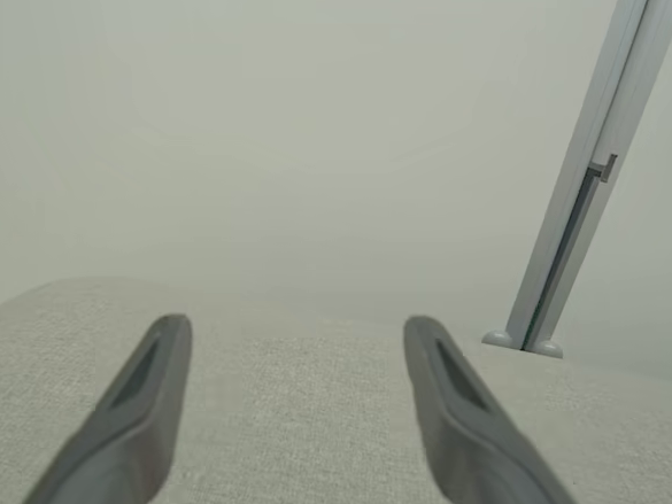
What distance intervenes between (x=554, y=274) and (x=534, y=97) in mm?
245

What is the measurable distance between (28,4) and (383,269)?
61.3cm

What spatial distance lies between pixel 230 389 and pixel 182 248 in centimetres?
54.0

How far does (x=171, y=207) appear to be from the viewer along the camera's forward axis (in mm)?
844

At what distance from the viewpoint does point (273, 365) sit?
1.303 ft

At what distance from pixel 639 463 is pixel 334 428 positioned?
19.4 cm

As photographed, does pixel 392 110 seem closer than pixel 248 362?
No

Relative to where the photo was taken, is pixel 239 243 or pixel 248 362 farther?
pixel 239 243

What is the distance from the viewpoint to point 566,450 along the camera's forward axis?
0.352 m

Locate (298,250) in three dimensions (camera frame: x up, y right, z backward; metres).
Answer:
(0.000, -0.057, -0.832)

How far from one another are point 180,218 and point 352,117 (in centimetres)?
29.8

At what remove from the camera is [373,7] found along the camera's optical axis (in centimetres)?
71.0

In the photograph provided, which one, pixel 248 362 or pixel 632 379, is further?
pixel 632 379

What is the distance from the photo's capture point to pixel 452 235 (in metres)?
0.788

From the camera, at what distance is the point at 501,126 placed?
73.2cm

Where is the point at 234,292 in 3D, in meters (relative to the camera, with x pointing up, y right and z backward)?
(-0.064, -0.157, -0.867)

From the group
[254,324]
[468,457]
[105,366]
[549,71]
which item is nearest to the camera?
[468,457]

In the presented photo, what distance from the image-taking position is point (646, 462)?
0.353 m

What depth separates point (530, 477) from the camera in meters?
0.070

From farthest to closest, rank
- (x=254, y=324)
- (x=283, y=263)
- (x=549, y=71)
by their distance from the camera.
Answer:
(x=283, y=263), (x=549, y=71), (x=254, y=324)

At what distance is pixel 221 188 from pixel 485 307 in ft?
1.366

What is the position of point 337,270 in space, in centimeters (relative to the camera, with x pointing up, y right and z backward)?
(-2.9, 0.1, -83.1)

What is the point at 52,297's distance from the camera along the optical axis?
472mm
